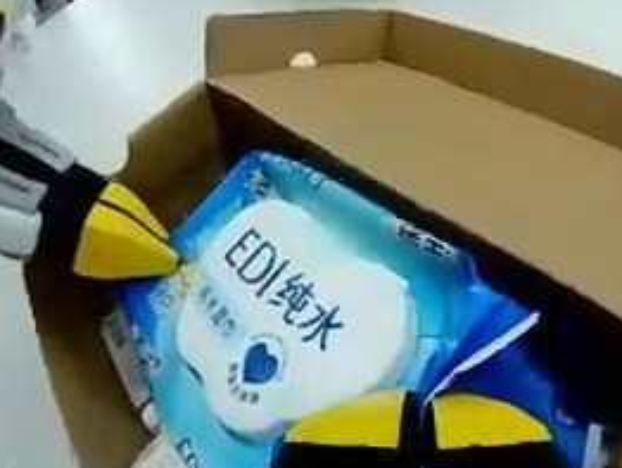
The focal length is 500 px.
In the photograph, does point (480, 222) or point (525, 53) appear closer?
point (480, 222)

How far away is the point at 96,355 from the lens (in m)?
0.252

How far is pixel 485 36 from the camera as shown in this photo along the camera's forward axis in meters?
0.290

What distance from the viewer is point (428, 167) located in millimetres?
196

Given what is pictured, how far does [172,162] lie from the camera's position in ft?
1.002

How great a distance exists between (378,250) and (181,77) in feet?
1.502

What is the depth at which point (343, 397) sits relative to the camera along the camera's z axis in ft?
0.445

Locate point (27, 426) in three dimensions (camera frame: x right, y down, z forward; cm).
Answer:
(-20.6, 13.9, 29.5)

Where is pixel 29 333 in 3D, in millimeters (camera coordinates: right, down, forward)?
(-232, 85, 356)

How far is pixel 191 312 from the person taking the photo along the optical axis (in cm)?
18.9

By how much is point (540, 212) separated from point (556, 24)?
279 mm

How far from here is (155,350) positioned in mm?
199

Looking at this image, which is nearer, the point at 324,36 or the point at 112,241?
the point at 112,241

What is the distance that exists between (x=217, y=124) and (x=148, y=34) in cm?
51.7

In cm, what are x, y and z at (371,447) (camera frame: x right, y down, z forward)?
(1.0, 4.2, 9.1)

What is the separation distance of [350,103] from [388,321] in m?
0.158

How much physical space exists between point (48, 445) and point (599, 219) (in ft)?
1.112

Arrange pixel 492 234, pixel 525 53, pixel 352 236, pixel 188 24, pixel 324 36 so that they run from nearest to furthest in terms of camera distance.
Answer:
pixel 492 234
pixel 352 236
pixel 525 53
pixel 324 36
pixel 188 24

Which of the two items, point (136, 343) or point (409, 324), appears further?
point (136, 343)

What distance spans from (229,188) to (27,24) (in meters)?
1.255

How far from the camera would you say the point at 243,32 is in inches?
11.78

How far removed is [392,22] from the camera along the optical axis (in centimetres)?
35.1

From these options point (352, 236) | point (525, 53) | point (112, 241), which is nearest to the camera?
point (352, 236)
